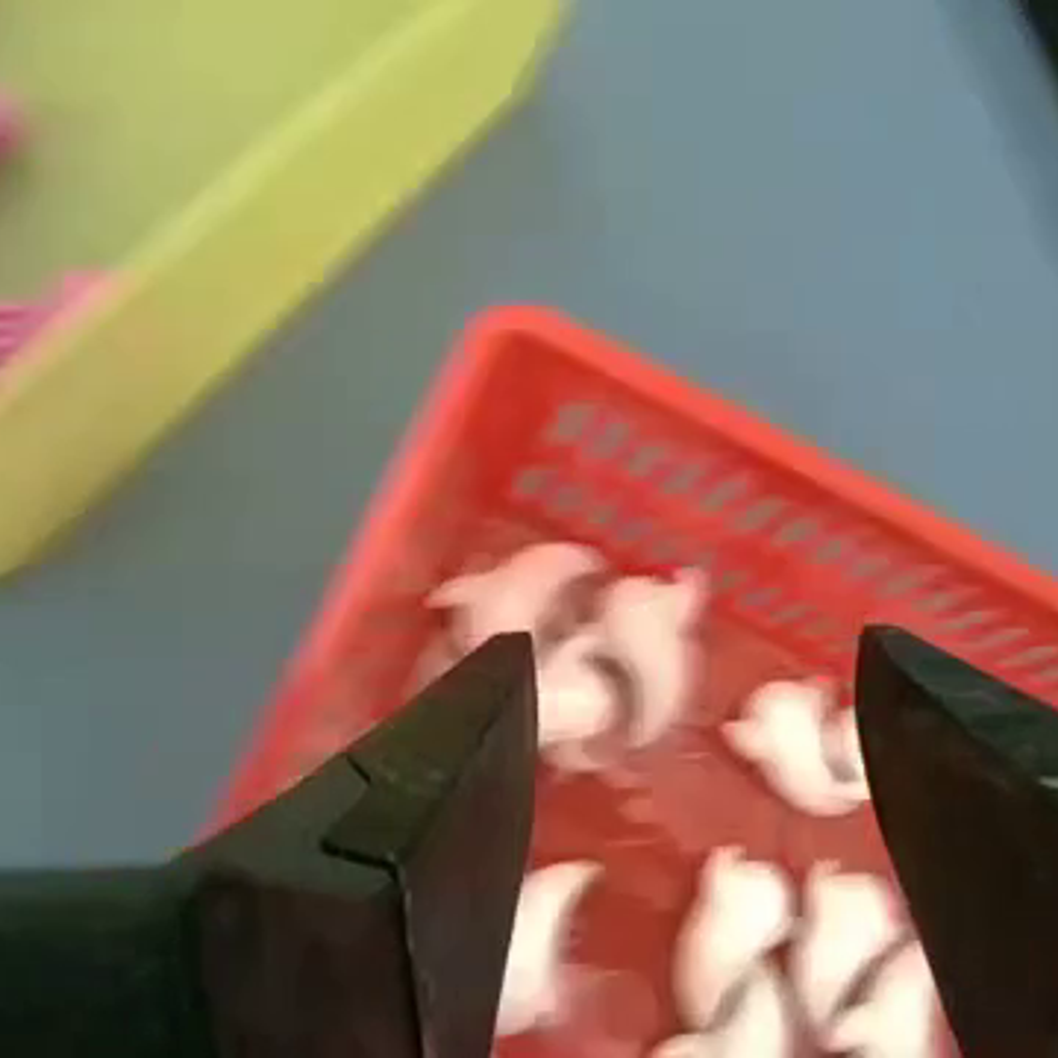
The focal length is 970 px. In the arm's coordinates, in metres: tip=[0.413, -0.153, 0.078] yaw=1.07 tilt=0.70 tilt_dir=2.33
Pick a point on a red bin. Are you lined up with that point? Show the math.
Red bin: pixel (680, 800)
Spot straight below the gripper: (565, 744)
Error right in the picture ≈ 0.025 m
Error up in the picture ≈ -0.009 m
Picture right, in the arm's axes = (cos(yaw), sin(yaw)) = (cos(1.07), sin(1.07)) = (0.480, 0.877)
Picture up, in the arm's axes = (-sin(yaw), cos(yaw)) = (-0.877, 0.480)
Move = error right · picture right + error up · picture up = 0.025 · (0.480, 0.877) + (-0.009) · (-0.877, 0.480) = (0.020, 0.018) m
Goal = tip + move = (0.413, -0.153) + (0.020, 0.018) = (0.433, -0.135) m
Length of the move = √(0.020² + 0.018²) = 0.027 m
Lined up (within 0.02 m)? 0.027 ≥ 0.02, so no
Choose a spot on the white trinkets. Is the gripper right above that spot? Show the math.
White trinkets: pixel (648, 653)
Spot straight below the gripper: (565, 744)
Error right in the picture ≈ 0.015 m
Error up in the picture ≈ 0.017 m
Picture right, in the arm's axes = (cos(yaw), sin(yaw)) = (cos(1.07), sin(1.07)) = (0.480, 0.877)
Picture up, in the arm's axes = (-sin(yaw), cos(yaw)) = (-0.877, 0.480)
Move = error right · picture right + error up · picture up = 0.015 · (0.480, 0.877) + 0.017 · (-0.877, 0.480) = (-0.008, 0.021) m
Goal = tip + move = (0.413, -0.153) + (-0.008, 0.021) = (0.405, -0.132) m
Length of the move = √((-0.008)² + 0.021²) = 0.022 m
Lined up (within 0.02 m)? 0.022 ≥ 0.02, so no
